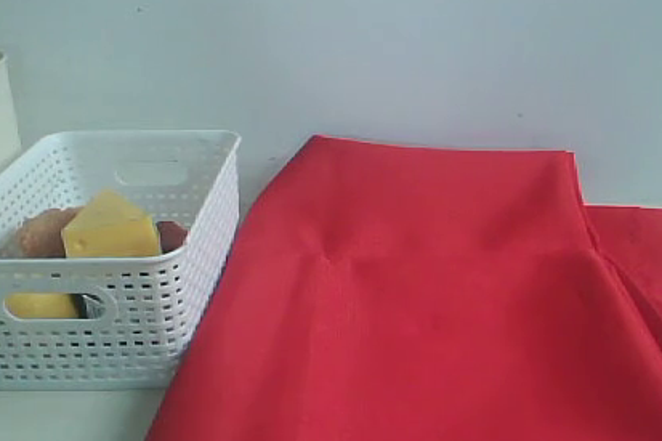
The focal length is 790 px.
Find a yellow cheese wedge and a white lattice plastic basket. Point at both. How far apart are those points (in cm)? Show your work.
Yellow cheese wedge: at (113, 225), depth ≈ 46.2 cm
White lattice plastic basket: at (177, 172), depth ≈ 61.3 cm
Offset in the image plane ≈ 5.7 cm
Depth offset = 61.3 - 46.2 = 15.1 cm
Distance = √(offset in the image plane² + depth offset²) = √(5.7² + 15.1²) = 16.1 cm
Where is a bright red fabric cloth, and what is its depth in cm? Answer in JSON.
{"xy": [422, 305], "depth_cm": 52.2}
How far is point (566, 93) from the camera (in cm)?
64.4
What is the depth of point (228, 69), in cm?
64.2
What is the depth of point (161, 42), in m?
0.631
